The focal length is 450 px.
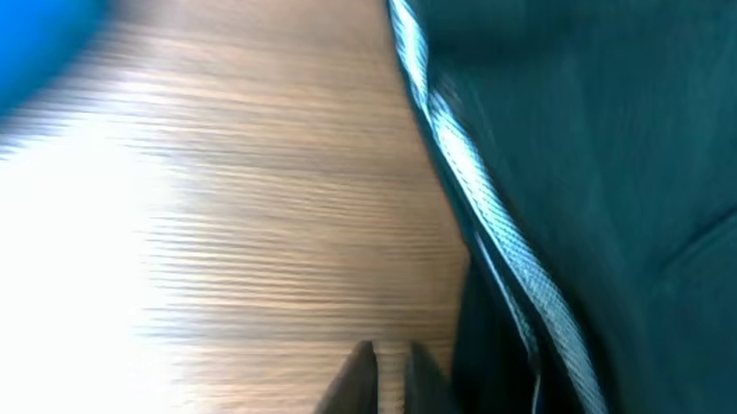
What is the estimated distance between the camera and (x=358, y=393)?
7.4cm

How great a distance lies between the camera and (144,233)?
0.451ft

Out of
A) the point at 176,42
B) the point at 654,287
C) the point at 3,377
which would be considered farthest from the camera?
the point at 654,287

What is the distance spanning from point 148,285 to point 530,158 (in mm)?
140

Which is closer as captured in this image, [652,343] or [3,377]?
[3,377]

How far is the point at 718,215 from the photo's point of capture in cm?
18.5

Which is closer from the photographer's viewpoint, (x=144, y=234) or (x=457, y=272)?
(x=144, y=234)

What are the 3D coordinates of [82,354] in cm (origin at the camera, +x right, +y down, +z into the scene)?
(-7.8, 4.1, 12.9)

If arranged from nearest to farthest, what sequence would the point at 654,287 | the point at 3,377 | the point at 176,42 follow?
the point at 3,377 → the point at 176,42 → the point at 654,287

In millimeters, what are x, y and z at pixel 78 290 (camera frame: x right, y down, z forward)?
(-81, 23, 131)

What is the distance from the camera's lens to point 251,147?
0.491 ft

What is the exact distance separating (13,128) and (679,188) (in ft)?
0.79

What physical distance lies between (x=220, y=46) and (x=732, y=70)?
0.23 m

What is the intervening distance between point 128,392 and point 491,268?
120mm

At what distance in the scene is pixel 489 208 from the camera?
0.542 ft

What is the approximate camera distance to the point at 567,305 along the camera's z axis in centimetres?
16.4

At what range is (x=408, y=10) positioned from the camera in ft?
0.56

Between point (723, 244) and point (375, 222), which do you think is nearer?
point (375, 222)

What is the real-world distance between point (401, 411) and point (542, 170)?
104mm

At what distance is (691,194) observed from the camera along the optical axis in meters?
0.18

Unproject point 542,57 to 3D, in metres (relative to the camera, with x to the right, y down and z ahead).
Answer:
(0.073, -0.062, 0.183)

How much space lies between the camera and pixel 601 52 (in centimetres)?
18.9

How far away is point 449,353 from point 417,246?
0.127 ft
